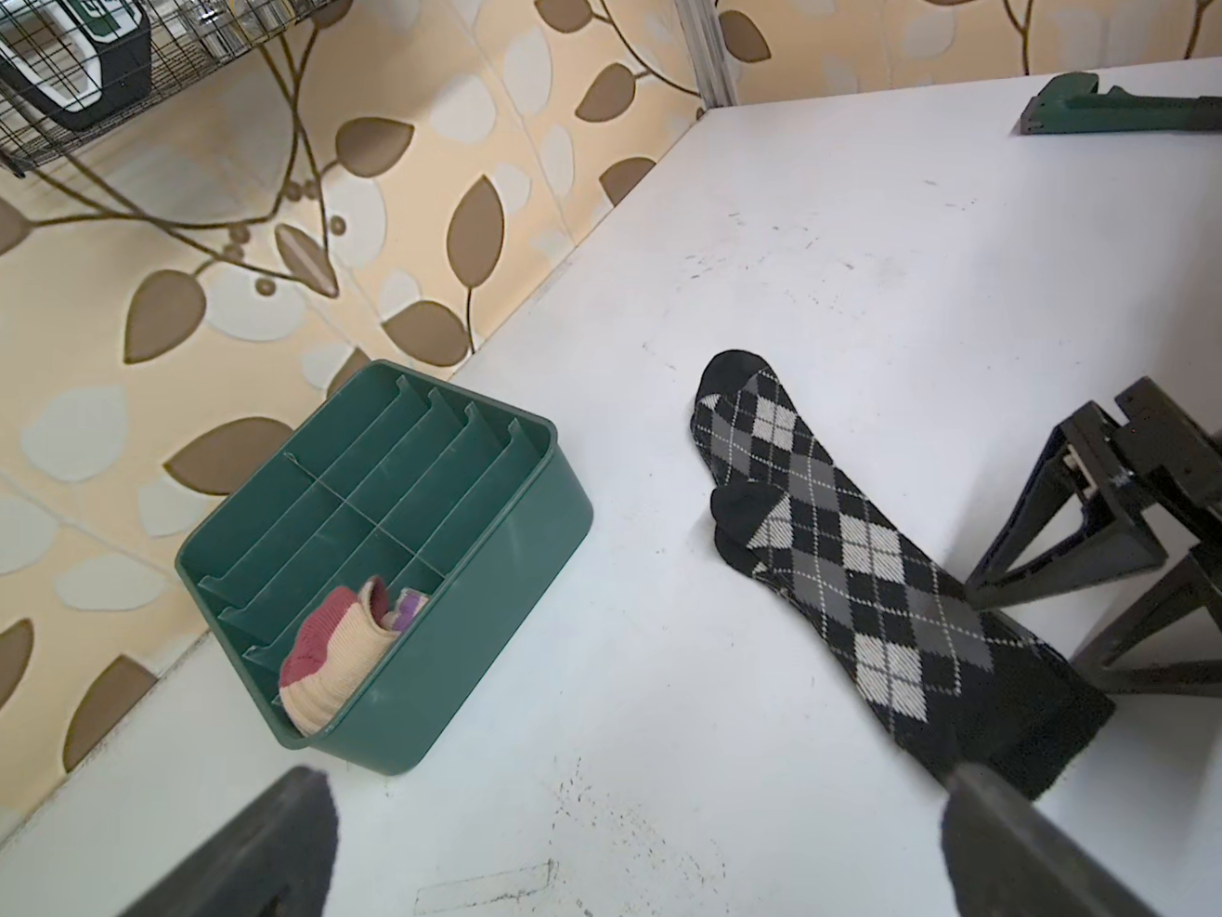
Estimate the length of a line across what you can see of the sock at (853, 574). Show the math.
Real size ≈ 28.9 cm
Edge pixels: (692, 415), (1057, 775)
Size in the image = √((1057 − 692)² + (775 − 415)²) = 513 px
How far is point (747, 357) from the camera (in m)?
0.48
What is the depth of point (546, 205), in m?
0.77
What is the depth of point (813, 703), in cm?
32.7
